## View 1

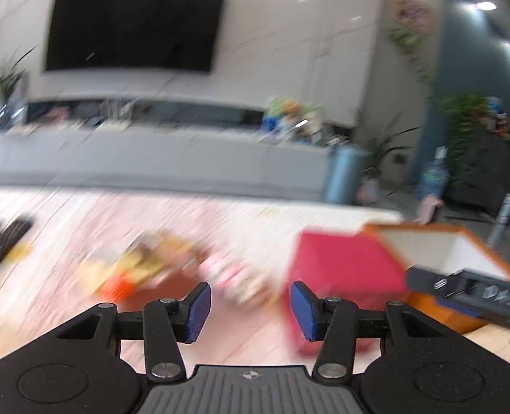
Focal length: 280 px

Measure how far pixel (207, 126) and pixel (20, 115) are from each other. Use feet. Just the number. 5
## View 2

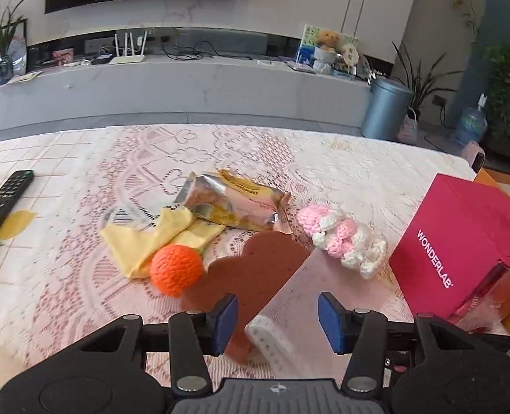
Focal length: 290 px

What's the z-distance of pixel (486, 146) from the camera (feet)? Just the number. 7
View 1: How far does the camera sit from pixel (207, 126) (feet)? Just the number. 6
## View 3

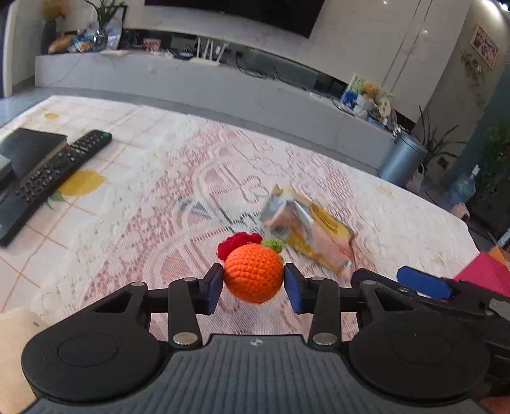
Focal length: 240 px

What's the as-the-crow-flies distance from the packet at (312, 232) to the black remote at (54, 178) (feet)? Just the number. 1
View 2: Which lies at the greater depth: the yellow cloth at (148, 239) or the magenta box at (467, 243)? yellow cloth
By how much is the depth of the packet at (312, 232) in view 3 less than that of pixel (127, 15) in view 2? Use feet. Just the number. 4
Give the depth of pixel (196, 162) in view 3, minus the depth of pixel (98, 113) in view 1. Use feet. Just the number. -4
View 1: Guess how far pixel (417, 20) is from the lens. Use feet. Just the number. 6
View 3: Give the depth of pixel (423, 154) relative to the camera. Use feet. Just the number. 4
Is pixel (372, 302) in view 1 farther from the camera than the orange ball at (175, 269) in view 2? Yes.
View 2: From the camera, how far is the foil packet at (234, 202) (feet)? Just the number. 1
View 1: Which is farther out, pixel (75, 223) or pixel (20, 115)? pixel (20, 115)
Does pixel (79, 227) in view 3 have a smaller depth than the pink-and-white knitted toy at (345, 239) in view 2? Yes.
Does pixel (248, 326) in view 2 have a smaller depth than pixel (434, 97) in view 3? Yes.
